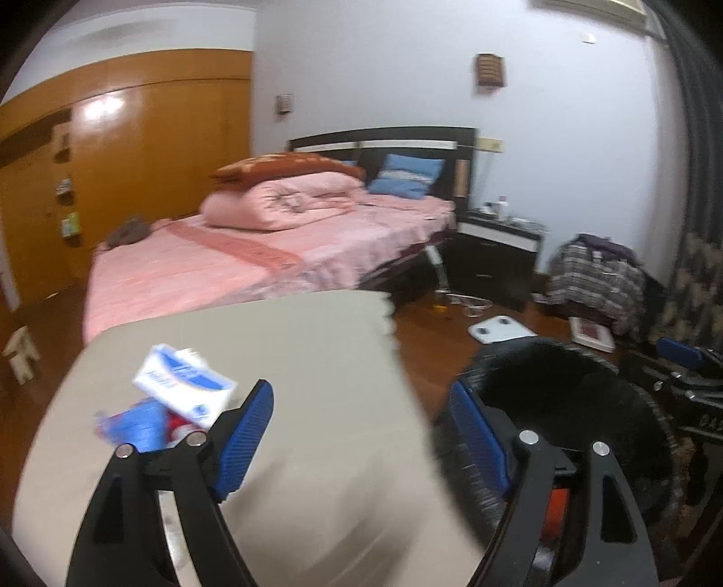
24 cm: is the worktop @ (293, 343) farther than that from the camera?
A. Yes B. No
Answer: A. Yes
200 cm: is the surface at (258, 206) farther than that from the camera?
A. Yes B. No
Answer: B. No
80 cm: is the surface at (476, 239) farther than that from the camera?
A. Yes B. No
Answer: A. Yes
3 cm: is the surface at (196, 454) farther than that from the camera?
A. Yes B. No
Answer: A. Yes
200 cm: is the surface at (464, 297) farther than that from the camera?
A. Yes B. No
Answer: B. No
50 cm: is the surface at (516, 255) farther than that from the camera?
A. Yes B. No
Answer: A. Yes
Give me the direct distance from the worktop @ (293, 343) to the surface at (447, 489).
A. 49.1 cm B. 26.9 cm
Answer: B. 26.9 cm
